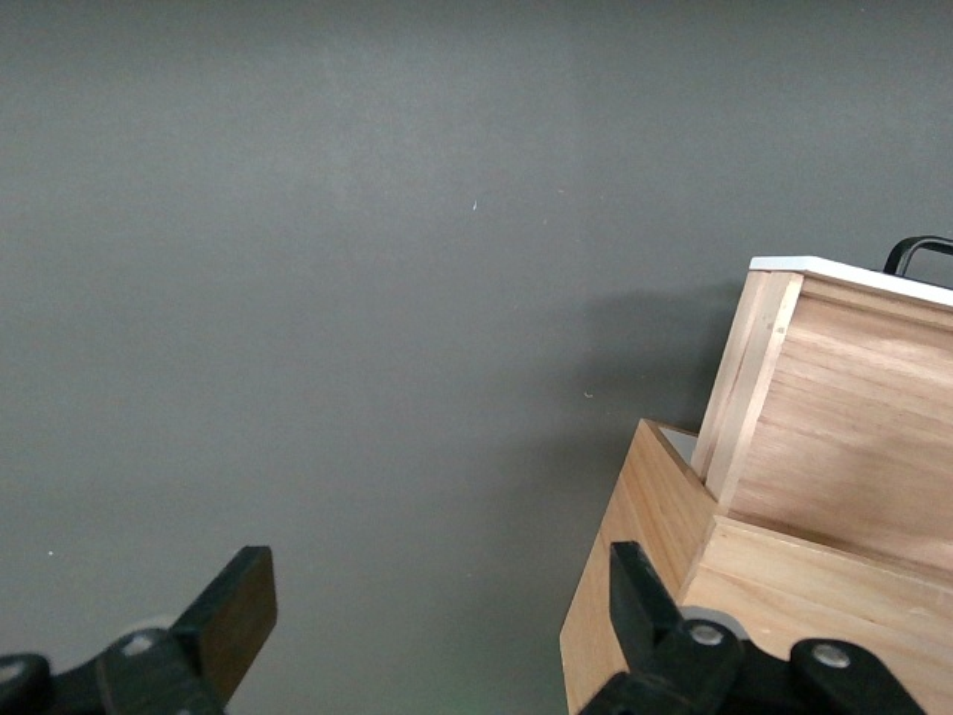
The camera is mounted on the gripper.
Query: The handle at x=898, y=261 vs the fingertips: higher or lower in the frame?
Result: higher
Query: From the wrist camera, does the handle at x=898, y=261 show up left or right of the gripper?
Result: right
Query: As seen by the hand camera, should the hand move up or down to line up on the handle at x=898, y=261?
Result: up
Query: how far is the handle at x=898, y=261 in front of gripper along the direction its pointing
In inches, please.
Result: 8.6
